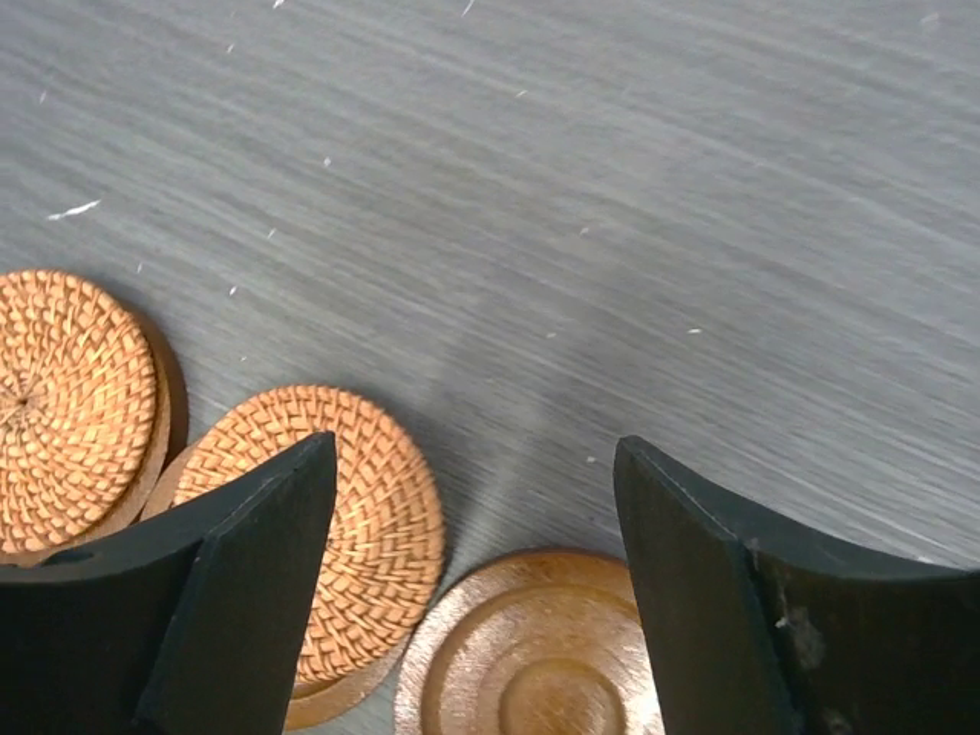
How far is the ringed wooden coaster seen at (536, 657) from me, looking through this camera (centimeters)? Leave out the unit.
19.8

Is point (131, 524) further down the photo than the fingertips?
yes

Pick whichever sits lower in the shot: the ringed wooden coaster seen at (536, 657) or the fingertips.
the ringed wooden coaster seen at (536, 657)

